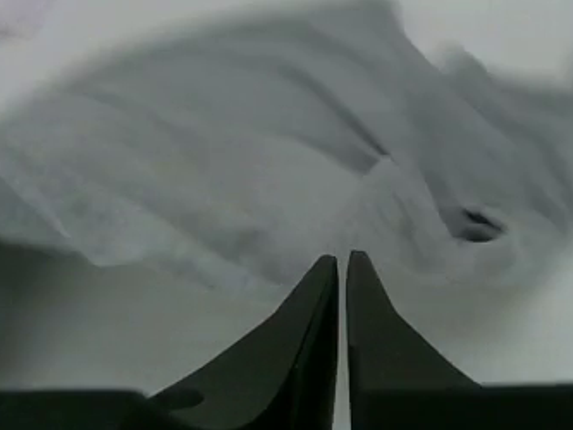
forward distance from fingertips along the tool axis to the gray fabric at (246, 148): 0.19 metres
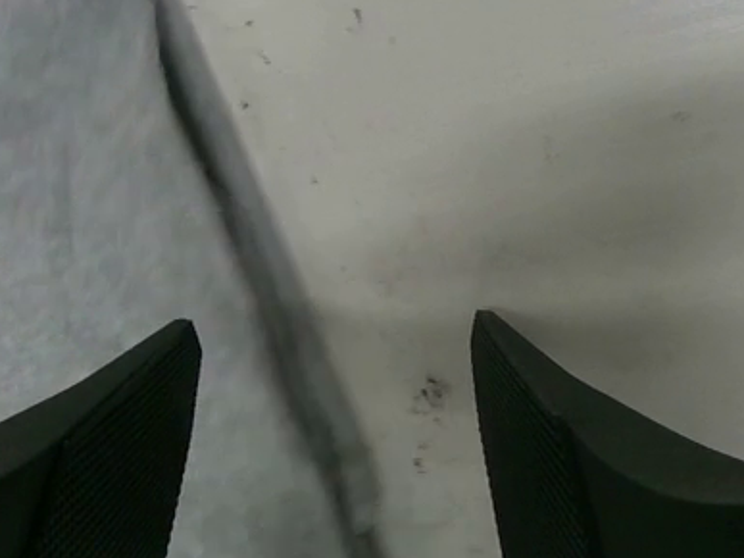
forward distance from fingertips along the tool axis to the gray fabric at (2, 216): 0.07 metres
